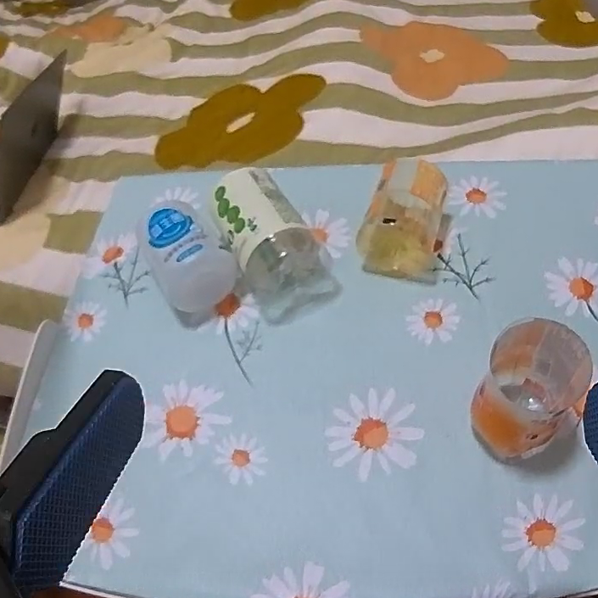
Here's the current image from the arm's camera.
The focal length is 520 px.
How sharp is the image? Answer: Slightly soft and grainy
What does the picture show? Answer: Several clear and translucent containers sit on a pale blue, daisy-patterned surface, with a striped floral fabric behind it and dark gripper jaws at the edges.
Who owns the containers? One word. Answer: Unknown
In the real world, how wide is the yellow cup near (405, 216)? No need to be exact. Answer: 6 cm
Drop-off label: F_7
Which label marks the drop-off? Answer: The drop-off label is F_7.
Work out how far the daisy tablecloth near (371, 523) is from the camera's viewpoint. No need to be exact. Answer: 29 cm
